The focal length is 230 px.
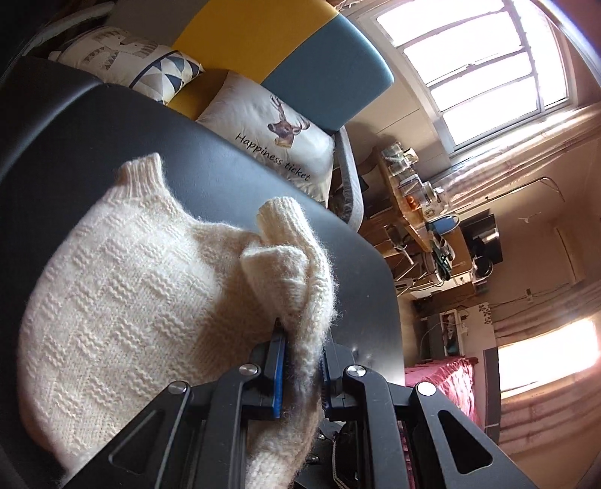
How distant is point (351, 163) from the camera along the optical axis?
2.582ft

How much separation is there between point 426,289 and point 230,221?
2.193 meters

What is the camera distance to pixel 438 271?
152.9cm

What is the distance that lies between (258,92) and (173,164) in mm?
518

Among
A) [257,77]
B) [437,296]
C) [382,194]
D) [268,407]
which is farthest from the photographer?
[437,296]

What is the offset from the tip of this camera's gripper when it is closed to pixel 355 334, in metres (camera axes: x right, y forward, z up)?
(0.112, 0.310, -0.107)

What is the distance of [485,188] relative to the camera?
3.673 ft

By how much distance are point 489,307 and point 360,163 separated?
7.424 feet

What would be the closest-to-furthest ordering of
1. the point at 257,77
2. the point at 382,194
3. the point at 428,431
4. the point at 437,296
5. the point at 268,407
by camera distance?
the point at 428,431 < the point at 268,407 < the point at 257,77 < the point at 382,194 < the point at 437,296

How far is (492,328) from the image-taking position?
1.872m

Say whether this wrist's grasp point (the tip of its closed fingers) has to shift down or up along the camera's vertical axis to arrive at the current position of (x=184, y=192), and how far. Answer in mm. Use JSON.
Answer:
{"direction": "up", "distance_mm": 130}

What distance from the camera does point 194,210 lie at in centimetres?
27.5

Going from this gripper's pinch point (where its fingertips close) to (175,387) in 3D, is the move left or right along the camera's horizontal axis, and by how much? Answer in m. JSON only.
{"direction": "left", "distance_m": 0.045}

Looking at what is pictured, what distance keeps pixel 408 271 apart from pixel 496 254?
1.360 m

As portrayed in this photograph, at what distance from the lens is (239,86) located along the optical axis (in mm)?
551

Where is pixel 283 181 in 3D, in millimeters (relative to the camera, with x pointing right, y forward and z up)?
(-33, 434, 162)

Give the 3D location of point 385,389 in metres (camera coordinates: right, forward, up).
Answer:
(0.030, 0.067, -0.043)

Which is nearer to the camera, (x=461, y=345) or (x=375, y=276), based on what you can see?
(x=375, y=276)

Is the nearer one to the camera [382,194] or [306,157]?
[306,157]

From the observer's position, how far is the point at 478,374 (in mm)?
1780

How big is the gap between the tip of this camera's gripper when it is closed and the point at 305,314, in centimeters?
2.3

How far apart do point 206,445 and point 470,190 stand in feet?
5.542

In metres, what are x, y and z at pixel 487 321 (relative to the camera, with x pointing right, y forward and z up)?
(2.155, 1.942, -0.664)

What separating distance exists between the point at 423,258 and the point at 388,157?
0.793 m

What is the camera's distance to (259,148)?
0.616m

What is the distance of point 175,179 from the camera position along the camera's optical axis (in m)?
0.265
